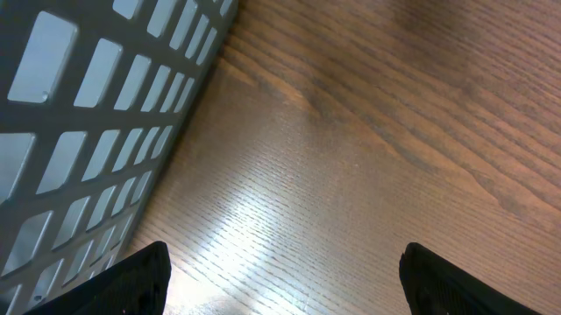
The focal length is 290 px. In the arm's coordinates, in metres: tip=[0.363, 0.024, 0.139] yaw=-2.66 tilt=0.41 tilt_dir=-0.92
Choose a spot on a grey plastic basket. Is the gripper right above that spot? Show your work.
Grey plastic basket: pixel (65, 189)
Where the gripper would land: (293, 188)
Gap right in the image ≈ -0.089 m
Gap up in the image ≈ 0.019 m
Image right, in the arm's axes = (cos(yaw), sin(yaw)) = (cos(-2.66), sin(-2.66)) = (-0.886, -0.463)
Image up, in the arm's axes = (-sin(yaw), cos(yaw)) = (0.463, -0.886)
Move = gap right · image right + gap up · image up = -0.089 · (-0.886, -0.463) + 0.019 · (0.463, -0.886) = (0.088, 0.024) m
Target = tip + move = (0.363, 0.024) + (0.088, 0.024) = (0.451, 0.048) m
Length of the move = √(0.088² + 0.024²) = 0.091 m
Lined up (within 0.02 m)? 0.091 ≥ 0.02, so no
